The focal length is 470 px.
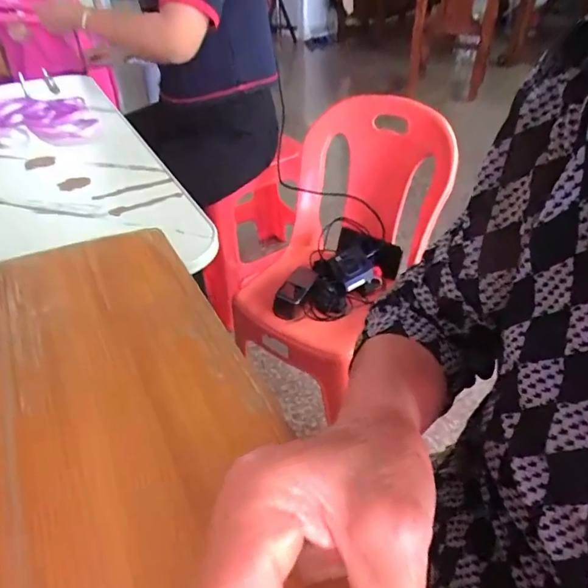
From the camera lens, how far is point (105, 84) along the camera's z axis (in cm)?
142.4

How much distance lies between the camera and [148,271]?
0.384m

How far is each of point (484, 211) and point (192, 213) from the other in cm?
37.5

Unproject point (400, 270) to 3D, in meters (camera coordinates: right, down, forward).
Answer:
(0.234, -0.052, 1.029)

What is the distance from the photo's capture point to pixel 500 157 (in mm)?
252

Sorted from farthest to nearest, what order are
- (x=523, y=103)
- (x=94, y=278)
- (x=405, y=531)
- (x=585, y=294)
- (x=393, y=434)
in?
(x=94, y=278) > (x=523, y=103) > (x=585, y=294) > (x=393, y=434) > (x=405, y=531)

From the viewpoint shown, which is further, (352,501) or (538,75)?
(538,75)

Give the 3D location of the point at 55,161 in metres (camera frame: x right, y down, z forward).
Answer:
(-0.352, -0.196, 0.689)

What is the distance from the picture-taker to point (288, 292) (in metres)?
0.962

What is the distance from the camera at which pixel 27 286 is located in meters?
0.373

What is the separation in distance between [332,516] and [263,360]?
1224mm

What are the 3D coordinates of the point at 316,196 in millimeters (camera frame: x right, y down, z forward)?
(52, -222, 1065)

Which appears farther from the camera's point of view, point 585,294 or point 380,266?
point 380,266

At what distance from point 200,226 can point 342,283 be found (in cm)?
52.3

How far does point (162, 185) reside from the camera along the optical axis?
1.967ft

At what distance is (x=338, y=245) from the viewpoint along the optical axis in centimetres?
107.1

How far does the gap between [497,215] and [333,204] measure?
0.827m

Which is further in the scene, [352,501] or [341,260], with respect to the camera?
[341,260]

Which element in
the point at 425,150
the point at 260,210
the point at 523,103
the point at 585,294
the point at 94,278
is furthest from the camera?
the point at 260,210

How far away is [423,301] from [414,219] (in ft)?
2.427

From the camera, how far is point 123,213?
0.556 m

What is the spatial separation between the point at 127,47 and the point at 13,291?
3.425 ft

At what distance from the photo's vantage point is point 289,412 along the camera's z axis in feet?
3.830
